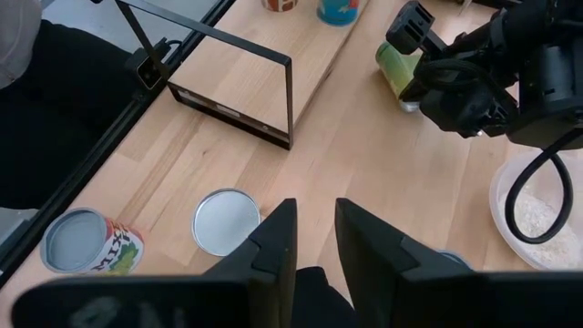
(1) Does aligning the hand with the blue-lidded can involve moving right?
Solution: yes
